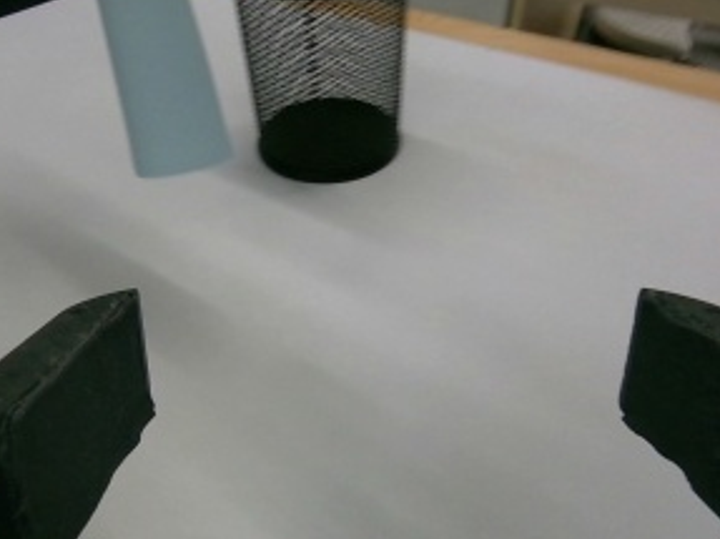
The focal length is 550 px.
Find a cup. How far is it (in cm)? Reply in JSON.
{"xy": [322, 78], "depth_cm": 24.9}
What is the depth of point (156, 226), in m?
0.269
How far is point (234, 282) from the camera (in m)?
0.240
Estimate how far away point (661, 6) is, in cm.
120.4
